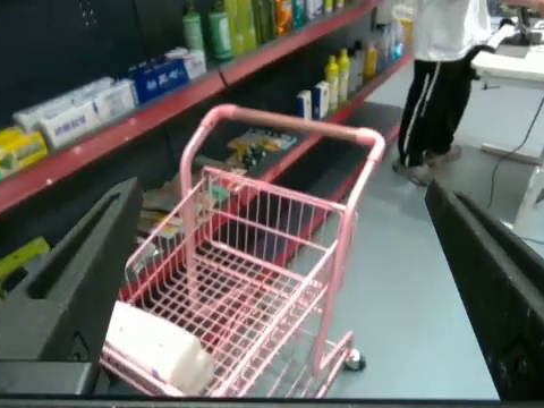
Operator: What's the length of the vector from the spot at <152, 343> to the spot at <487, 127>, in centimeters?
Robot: 216.8
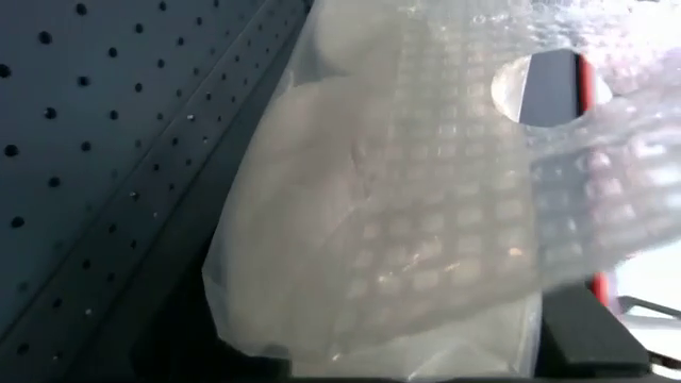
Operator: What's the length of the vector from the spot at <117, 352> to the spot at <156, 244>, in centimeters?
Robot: 7.3
